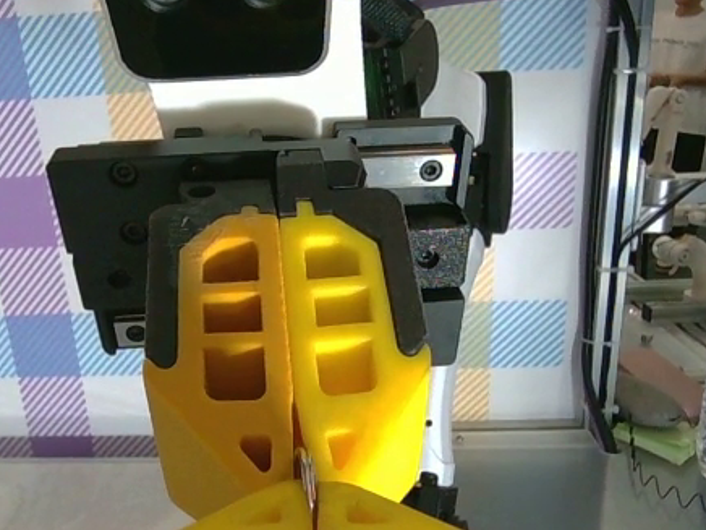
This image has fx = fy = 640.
true distance the spot at (x=426, y=457) to the spot at (x=363, y=268): 14 inches
the spot at (x=442, y=52) depth beyond the spot at (x=426, y=457): 10 inches
est. distance the spot at (x=245, y=28) to the spot at (x=452, y=491): 16 inches
range to the spot at (x=29, y=96): 28 inches
distance from camera to the spot at (x=363, y=268): 5 inches
